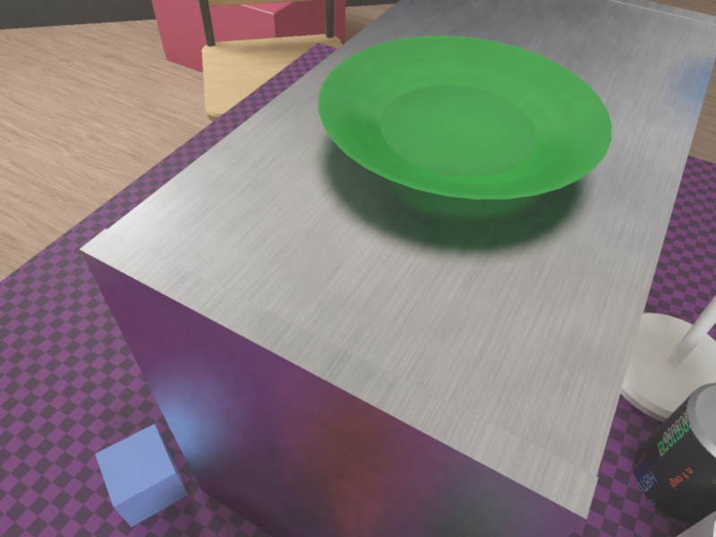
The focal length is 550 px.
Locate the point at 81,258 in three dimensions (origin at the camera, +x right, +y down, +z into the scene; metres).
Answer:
(-0.321, -0.012, 0.642)

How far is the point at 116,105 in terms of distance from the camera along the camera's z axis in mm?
2318

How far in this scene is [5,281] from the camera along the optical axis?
0.616 m

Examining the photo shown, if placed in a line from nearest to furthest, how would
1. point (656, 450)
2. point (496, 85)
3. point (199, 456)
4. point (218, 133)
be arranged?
point (496, 85) < point (199, 456) < point (656, 450) < point (218, 133)

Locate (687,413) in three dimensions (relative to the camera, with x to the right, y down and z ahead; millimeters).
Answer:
(247, 108, 414)

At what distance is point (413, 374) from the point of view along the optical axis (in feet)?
0.690

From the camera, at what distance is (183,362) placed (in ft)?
0.910

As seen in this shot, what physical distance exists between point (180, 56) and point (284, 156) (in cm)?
250.9

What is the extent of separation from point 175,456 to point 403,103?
36.3 centimetres

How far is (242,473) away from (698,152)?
2.416 metres

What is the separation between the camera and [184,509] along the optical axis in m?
0.460

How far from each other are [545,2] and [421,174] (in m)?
0.260

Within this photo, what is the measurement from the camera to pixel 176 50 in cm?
249.5

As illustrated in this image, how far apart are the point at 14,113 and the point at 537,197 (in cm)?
255.1

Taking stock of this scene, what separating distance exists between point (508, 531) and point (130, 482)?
0.323 m

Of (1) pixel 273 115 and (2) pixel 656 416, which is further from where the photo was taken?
(2) pixel 656 416

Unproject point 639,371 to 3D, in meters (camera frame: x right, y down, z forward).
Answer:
(0.275, 0.101, 0.539)

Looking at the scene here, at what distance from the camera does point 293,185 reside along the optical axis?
0.924 ft

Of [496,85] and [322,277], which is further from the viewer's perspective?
[496,85]

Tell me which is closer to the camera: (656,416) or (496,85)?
(496,85)

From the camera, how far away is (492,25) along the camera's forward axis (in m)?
0.408

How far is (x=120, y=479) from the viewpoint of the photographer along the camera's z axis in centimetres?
42.7

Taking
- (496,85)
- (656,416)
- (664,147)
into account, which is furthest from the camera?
(656,416)
